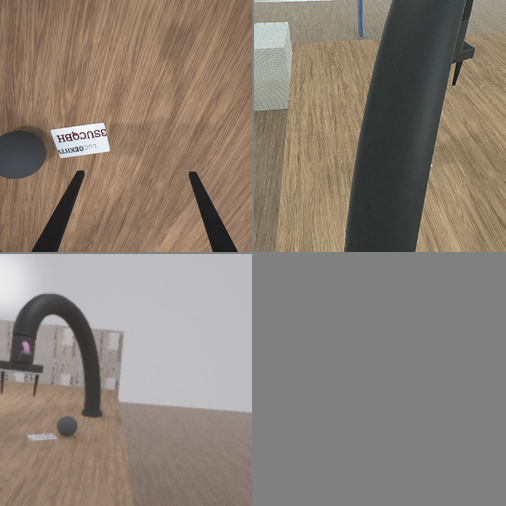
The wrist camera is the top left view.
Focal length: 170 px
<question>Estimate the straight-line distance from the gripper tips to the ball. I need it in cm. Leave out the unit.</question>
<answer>17.3</answer>
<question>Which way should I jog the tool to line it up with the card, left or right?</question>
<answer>left</answer>
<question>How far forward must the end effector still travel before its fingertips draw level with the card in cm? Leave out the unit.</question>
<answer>12.9</answer>
